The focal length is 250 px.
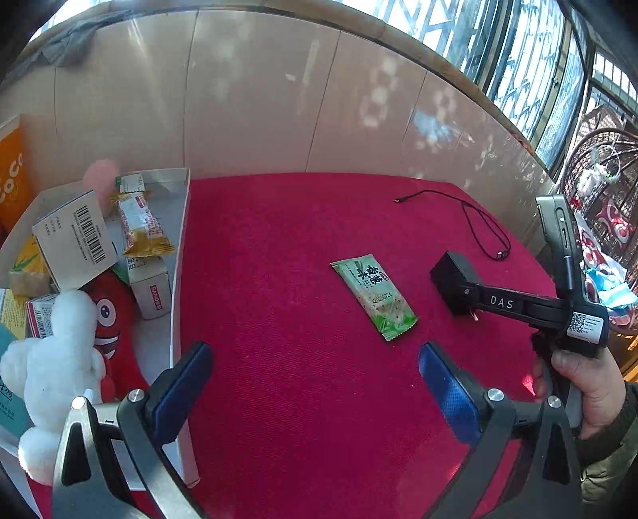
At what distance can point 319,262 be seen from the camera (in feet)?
0.81

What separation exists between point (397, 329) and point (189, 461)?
0.19 m

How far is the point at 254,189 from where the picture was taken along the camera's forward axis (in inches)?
12.55

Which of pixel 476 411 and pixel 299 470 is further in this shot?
pixel 299 470

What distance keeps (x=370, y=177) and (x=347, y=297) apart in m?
0.30

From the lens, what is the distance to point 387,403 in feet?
0.52

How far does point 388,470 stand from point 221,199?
32.7cm

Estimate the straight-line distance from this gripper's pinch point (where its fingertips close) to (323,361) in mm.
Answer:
56

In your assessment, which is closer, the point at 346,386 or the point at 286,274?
the point at 346,386

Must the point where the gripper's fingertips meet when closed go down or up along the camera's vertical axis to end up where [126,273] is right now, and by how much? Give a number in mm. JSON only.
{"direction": "up", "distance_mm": 33}

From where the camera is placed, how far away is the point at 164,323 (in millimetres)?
160

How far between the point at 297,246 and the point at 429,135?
16.47 inches

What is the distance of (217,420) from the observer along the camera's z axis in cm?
12.7

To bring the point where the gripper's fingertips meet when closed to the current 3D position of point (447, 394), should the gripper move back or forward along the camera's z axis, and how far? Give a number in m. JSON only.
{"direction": "back", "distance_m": 0.053}

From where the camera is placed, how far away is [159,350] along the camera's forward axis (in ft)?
0.47

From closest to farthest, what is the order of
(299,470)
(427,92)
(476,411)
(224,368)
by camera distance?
(476,411) → (299,470) → (224,368) → (427,92)

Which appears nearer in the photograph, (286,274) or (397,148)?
(286,274)

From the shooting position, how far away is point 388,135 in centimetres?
40.0

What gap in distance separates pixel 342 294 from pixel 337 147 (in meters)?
0.28

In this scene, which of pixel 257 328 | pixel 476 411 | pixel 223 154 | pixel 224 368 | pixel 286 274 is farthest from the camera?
pixel 223 154

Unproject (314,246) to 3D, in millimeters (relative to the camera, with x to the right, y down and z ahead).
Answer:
(-2, -26, 262)

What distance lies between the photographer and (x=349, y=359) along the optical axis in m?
0.18

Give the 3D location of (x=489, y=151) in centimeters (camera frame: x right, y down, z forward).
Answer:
(54.1, -37.3, 56.0)

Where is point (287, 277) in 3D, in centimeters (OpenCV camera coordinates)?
(-2.6, 0.6, 22.4)

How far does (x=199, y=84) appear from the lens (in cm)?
21.6

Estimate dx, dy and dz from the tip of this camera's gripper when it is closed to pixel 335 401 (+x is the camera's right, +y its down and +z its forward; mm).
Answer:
(14, 57, 24)

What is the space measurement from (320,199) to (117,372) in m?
0.31
